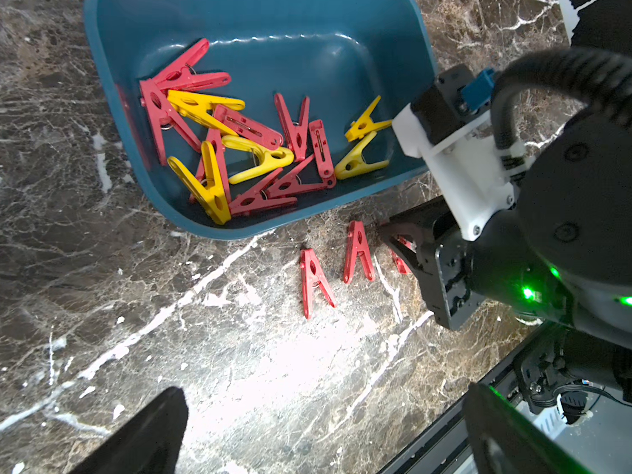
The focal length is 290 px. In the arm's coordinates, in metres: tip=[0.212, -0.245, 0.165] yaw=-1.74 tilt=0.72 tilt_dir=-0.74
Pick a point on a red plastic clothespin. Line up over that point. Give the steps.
Red plastic clothespin: at (355, 243)
Where the gripper would land: (241, 323)
Error right in the image ≈ 0.099 m
Error up in the image ≈ 0.063 m
Image right, in the arm's axes = (cos(yaw), sin(yaw)) = (cos(-1.74), sin(-1.74)) = (-0.168, -0.986)
Image up, in the arm's axes = (-sin(yaw), cos(yaw)) = (0.986, -0.168)
Move = error right · image right + error up · image up = 0.099 · (-0.168, -0.986) + 0.063 · (0.986, -0.168) = (0.045, -0.108) m
Goal = tip + move = (0.212, -0.245) + (0.045, -0.108) = (0.257, -0.353) m
Length of the move = √(0.045² + (-0.108)²) = 0.117 m
Lined up before moving (within 0.02 m)? 0.117 ≥ 0.02, so no
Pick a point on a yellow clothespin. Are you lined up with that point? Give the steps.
Yellow clothespin: at (364, 124)
Where the gripper would land: (241, 323)
Error right in the image ≈ 0.108 m
Error up in the image ≈ 0.171 m
Image right, in the arm's axes = (cos(yaw), sin(yaw)) = (cos(-1.74), sin(-1.74)) = (-0.168, -0.986)
Image up, in the arm's axes = (-sin(yaw), cos(yaw)) = (0.986, -0.168)
Move = error right · image right + error up · image up = 0.108 · (-0.168, -0.986) + 0.171 · (0.986, -0.168) = (0.150, -0.135) m
Goal = tip + move = (0.212, -0.245) + (0.150, -0.135) = (0.362, -0.380) m
Length of the move = √(0.150² + (-0.135)²) = 0.202 m
Lined up (within 0.02 m)? 0.202 ≥ 0.02, so no
